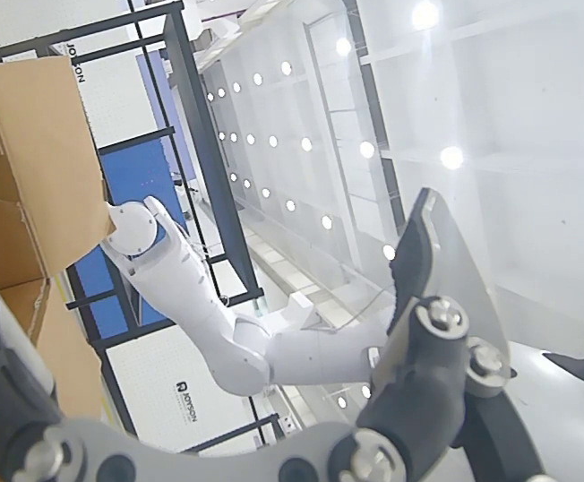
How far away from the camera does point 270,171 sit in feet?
27.452

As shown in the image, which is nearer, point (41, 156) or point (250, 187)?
point (41, 156)

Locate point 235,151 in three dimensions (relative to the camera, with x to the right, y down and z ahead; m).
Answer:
(-1.083, -1.717, 8.214)

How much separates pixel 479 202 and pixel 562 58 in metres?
1.844

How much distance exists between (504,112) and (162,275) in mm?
5208

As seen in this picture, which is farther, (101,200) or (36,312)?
(101,200)

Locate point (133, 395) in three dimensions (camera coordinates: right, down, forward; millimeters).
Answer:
(-1207, 1188, 3292)

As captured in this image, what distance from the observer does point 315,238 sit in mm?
8168

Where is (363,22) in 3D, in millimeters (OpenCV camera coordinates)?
(1028, -3028, 5868)

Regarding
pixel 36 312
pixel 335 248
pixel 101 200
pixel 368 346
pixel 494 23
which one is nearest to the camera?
pixel 36 312

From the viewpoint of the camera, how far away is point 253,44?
25.084 ft

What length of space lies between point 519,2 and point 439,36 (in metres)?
0.922

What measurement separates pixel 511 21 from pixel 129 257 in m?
5.088

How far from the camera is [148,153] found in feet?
9.587

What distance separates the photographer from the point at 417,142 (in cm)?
603.6

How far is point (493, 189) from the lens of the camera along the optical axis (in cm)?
540.4

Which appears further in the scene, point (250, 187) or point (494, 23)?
point (250, 187)

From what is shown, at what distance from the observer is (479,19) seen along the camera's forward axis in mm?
4701

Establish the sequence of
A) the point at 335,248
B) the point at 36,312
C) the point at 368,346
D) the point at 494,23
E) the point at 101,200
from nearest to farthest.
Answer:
1. the point at 36,312
2. the point at 101,200
3. the point at 368,346
4. the point at 494,23
5. the point at 335,248

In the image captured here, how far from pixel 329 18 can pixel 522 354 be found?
6675 millimetres

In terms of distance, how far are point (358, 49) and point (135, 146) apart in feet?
14.513

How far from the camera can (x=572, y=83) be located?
14.322 ft

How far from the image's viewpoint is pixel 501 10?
452.1 cm
